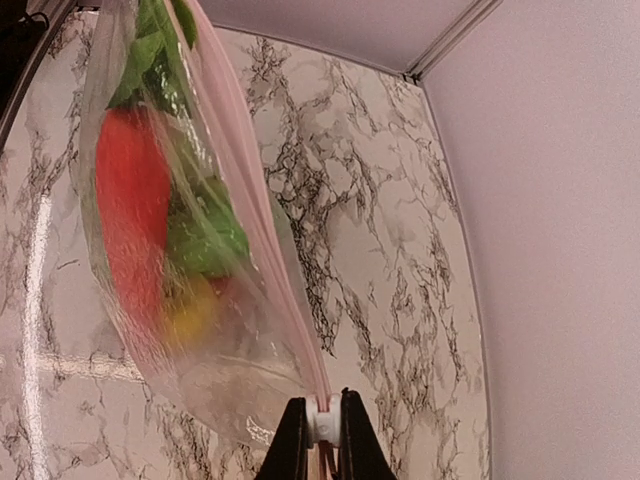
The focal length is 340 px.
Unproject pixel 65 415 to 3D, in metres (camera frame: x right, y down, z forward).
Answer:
(-0.245, 0.177, 0.250)

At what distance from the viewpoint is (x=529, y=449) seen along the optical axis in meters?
0.399

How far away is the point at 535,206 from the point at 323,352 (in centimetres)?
39.2

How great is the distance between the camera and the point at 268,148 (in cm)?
45.3

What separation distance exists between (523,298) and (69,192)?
644mm

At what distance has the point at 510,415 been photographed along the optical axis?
1.470 ft

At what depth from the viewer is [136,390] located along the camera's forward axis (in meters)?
0.292

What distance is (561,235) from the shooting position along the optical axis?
419 mm

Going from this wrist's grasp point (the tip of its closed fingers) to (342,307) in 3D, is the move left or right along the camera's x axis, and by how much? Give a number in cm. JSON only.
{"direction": "right", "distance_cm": 3.7}

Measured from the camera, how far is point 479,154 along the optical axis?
0.570 metres

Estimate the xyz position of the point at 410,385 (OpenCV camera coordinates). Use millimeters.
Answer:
(133, 200, 423)

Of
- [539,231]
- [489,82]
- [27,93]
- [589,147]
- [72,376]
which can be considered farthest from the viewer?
[489,82]

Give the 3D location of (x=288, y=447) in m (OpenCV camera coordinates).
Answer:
(-0.005, 0.047, 0.067)

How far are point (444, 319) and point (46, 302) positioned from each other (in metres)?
0.521

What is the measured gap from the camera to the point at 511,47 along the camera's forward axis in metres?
0.493

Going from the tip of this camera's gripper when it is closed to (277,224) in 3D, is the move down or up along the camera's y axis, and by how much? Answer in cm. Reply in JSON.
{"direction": "up", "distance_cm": 6.7}

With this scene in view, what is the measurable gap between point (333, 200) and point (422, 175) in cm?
19.9

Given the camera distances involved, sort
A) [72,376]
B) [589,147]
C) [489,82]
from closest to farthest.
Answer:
1. [72,376]
2. [589,147]
3. [489,82]

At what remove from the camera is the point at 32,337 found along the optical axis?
0.260 m

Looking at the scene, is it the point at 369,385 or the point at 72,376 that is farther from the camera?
the point at 369,385

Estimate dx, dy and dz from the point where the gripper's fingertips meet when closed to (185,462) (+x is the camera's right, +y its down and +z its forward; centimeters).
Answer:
(-13.1, 17.9, 19.2)

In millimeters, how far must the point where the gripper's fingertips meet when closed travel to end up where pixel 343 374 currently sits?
319

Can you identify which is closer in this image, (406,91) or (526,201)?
(526,201)

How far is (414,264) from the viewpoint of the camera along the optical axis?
1.620 feet

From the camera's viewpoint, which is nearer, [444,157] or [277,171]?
[277,171]

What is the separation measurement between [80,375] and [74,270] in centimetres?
10.9

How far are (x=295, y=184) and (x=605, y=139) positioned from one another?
1.492 feet
